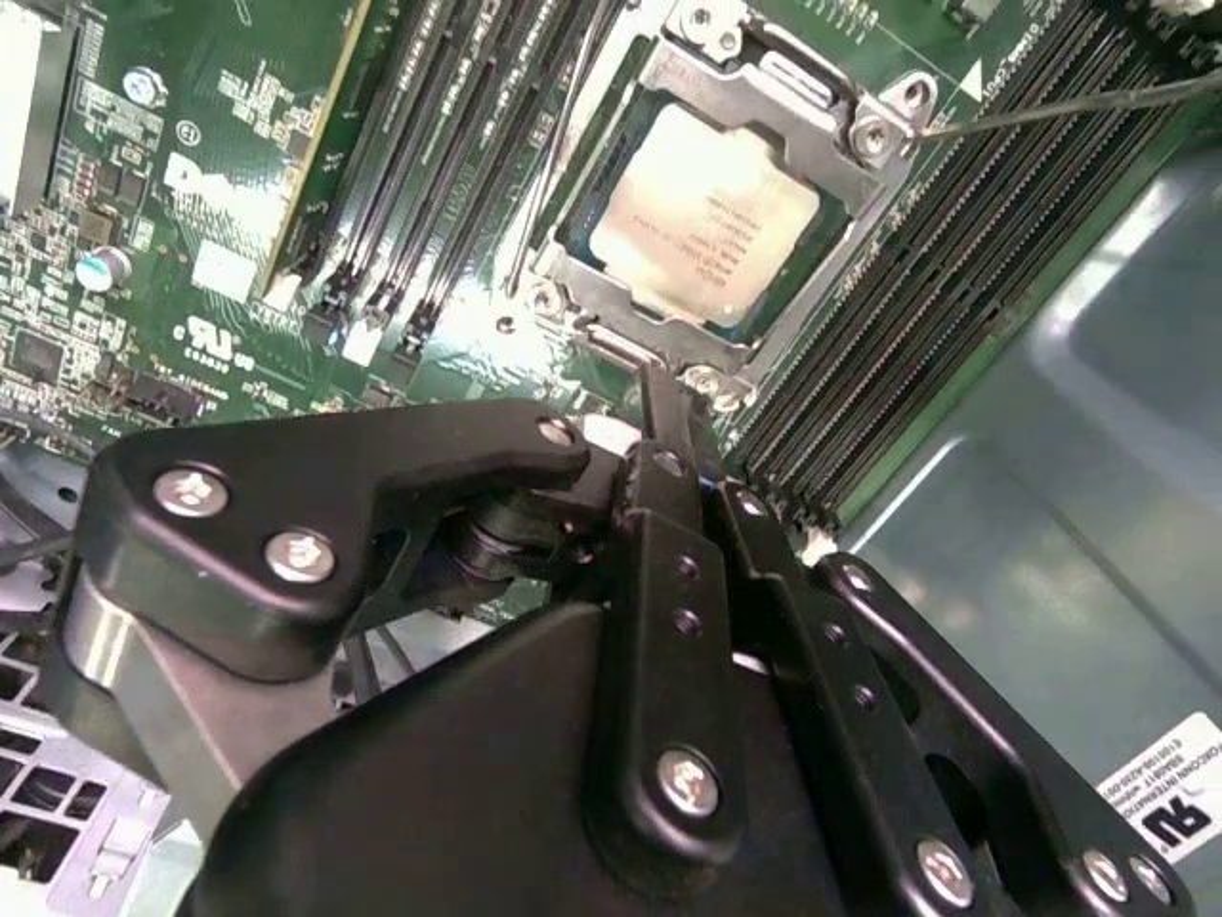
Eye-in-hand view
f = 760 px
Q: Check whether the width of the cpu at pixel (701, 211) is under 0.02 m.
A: No
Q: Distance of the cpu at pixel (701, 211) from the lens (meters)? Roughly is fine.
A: Close to 0.17 m.
